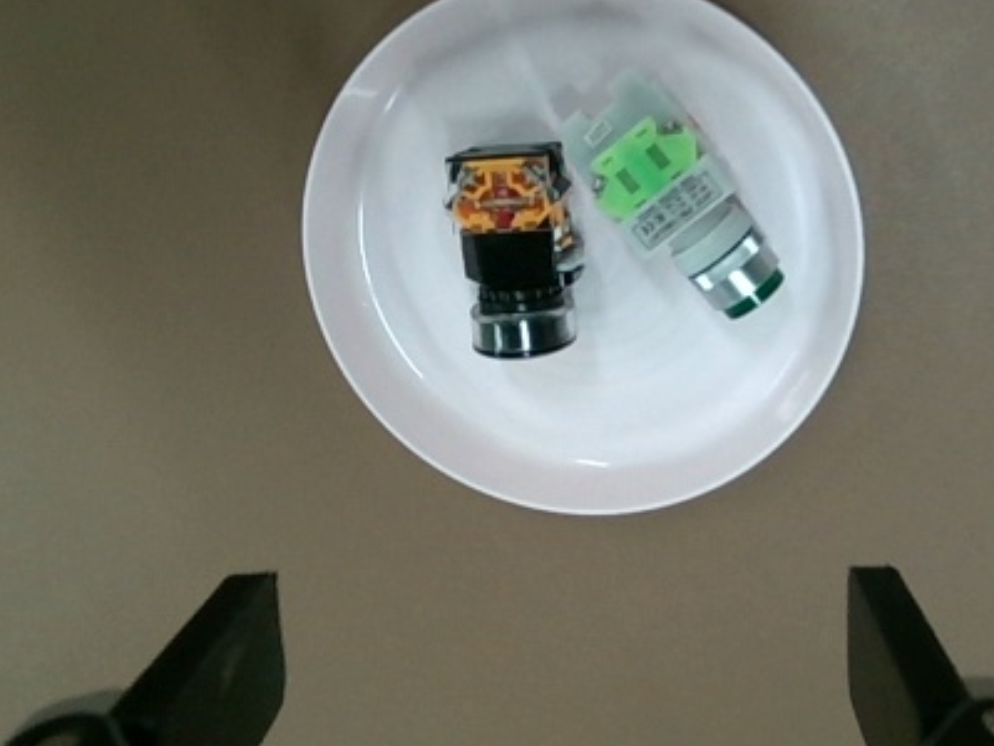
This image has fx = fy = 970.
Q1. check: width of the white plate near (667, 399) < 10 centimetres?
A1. no

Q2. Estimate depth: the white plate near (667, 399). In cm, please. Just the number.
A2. 33.5

